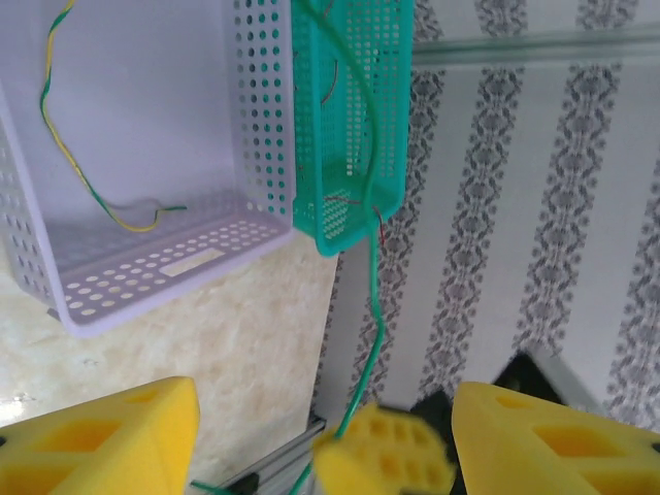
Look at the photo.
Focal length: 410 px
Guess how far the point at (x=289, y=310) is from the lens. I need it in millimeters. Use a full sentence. The point at (x=289, y=310) sits 628 mm from the camera.
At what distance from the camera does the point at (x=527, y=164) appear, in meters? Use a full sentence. In camera coordinates, the point at (x=527, y=164) has a depth of 0.663 m.
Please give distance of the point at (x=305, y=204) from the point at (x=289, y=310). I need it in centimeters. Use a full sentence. The 3D distance between the point at (x=305, y=204) and the point at (x=289, y=310) comes to 21.7 cm.
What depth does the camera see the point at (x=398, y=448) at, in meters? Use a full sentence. The point at (x=398, y=448) appears at a camera distance of 0.184 m.
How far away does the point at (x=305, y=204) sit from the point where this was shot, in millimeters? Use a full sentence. The range from the camera to the point at (x=305, y=204) is 471 mm.
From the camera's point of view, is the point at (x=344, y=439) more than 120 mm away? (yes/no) yes
